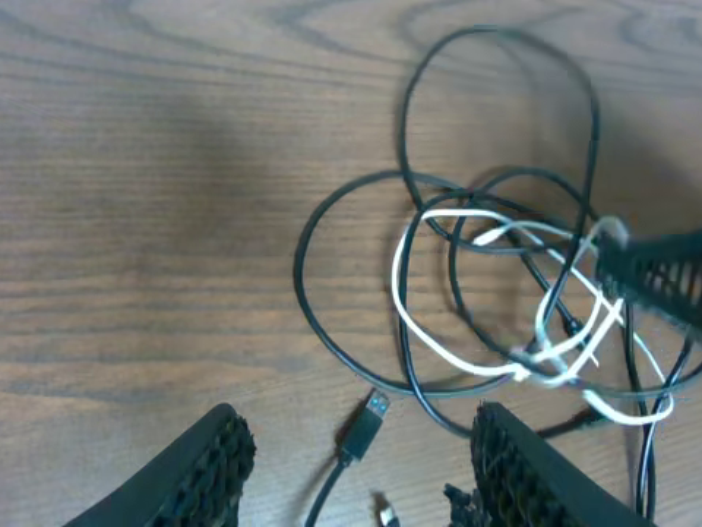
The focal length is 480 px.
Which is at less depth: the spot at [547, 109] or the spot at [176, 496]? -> The spot at [176, 496] is nearer.
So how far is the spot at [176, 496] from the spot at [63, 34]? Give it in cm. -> 32.2 centimeters
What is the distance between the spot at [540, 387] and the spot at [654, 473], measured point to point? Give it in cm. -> Looks like 10.1 centimeters.
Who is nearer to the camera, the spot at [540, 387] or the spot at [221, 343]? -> The spot at [221, 343] sits closer.
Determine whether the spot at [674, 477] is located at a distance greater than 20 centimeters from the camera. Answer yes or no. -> yes
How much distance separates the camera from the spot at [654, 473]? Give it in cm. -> Depth: 31.7 centimeters.
